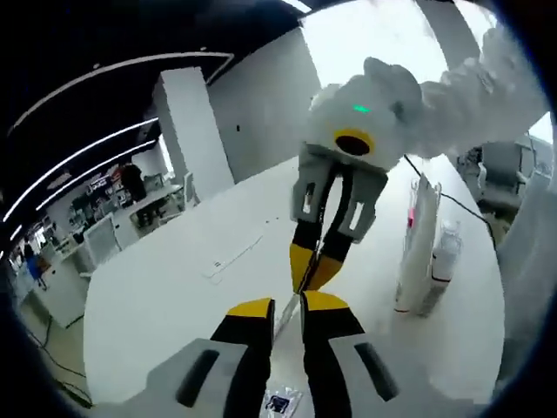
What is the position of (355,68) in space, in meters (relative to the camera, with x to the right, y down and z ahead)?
(0.942, -1.798, 1.707)

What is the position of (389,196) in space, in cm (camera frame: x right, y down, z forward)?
(33.0, -3.9, 49.7)

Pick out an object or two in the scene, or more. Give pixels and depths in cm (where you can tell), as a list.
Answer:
- small printed packet [280,403]
- white pillar [193,131]: 238.0 cm
- smaller clear bottle [442,261]
- tall white tube [415,248]: 13.2 cm
- white table [164,297]: 31.8 cm
- thin flat sachet [286,314]

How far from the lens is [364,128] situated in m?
0.09

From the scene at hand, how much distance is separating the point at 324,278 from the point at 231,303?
0.22 m

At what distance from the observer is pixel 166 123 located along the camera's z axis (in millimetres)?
2245

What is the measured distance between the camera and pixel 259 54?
87.32 inches

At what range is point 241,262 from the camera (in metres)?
0.40

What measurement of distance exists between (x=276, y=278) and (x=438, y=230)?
357mm

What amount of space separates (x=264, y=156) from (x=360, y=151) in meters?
3.18

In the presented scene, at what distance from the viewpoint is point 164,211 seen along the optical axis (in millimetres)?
2770

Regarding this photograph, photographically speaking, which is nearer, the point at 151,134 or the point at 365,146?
the point at 365,146

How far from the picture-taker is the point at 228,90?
288.6 cm

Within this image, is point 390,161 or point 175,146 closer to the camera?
point 390,161

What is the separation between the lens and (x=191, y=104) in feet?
7.44

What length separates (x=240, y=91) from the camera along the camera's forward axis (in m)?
2.76

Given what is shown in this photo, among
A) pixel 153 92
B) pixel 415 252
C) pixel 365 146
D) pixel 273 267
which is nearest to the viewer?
pixel 365 146

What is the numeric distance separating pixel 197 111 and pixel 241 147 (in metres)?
1.16
